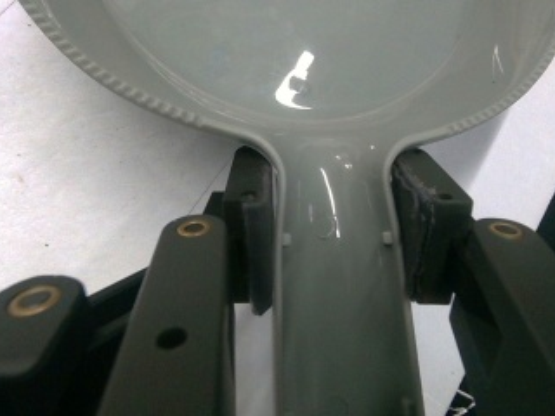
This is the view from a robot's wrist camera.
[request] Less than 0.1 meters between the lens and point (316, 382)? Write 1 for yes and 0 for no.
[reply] 1
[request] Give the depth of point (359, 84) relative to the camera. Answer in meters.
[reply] 0.127 meters
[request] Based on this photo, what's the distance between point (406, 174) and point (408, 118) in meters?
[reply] 0.035 meters
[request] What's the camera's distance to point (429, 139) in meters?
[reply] 0.101 meters
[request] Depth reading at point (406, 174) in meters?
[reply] 0.090 meters
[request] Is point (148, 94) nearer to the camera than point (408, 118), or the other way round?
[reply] point (148, 94)
